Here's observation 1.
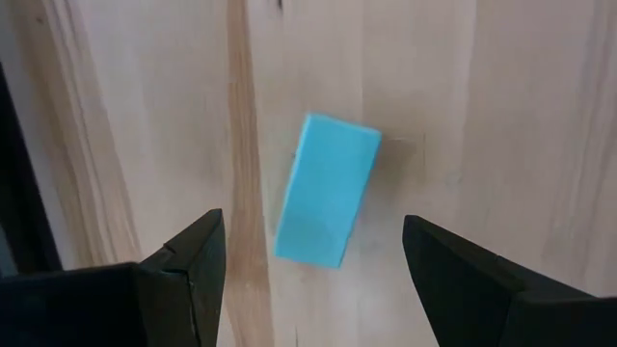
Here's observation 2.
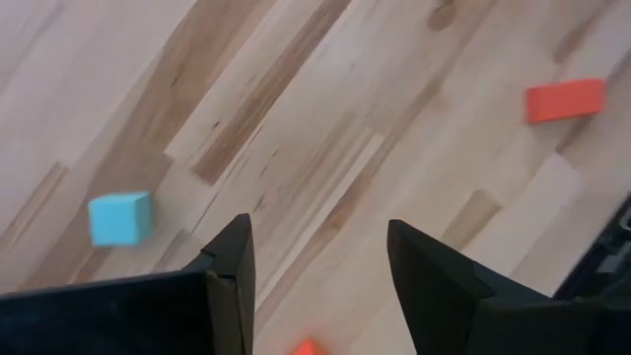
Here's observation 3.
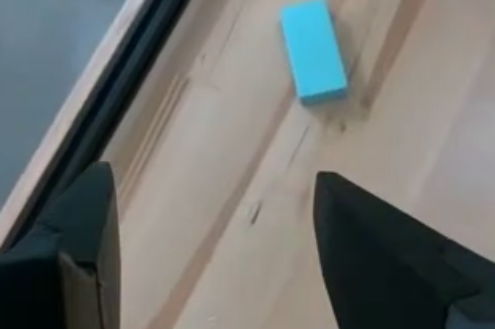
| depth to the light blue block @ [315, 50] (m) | 0.307 |
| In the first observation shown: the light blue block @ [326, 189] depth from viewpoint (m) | 0.121 |
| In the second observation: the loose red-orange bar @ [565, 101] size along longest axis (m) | 0.063 |
